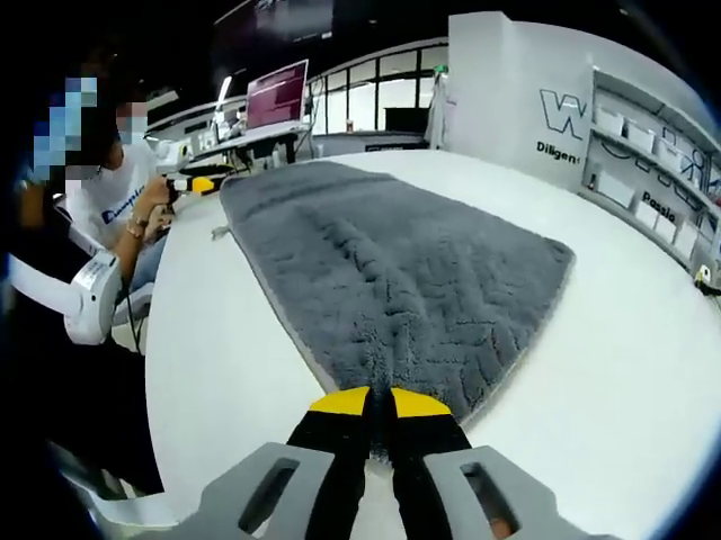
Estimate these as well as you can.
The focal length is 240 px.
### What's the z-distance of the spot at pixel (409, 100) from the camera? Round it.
Its depth is about 304cm.

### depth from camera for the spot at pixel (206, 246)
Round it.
I'd estimate 26cm.

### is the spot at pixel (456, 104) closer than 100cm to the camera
no

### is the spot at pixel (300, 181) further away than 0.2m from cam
yes

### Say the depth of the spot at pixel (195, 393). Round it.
Estimated at 11cm.

